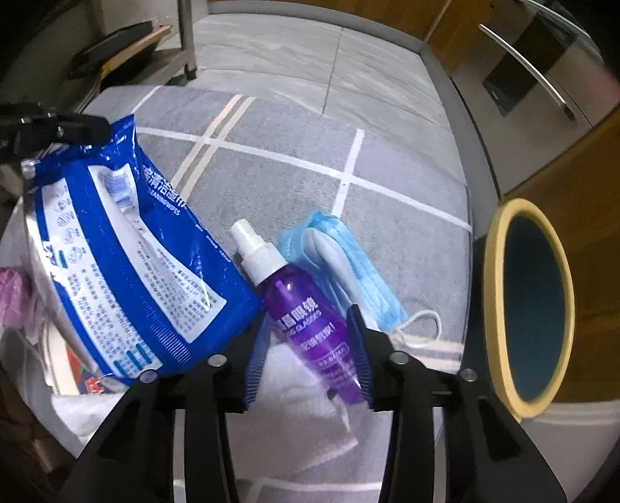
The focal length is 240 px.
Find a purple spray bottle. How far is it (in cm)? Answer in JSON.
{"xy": [293, 301], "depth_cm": 11.5}
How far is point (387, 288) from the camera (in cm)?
13.9
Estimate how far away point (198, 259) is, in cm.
12.6
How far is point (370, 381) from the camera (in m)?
0.07
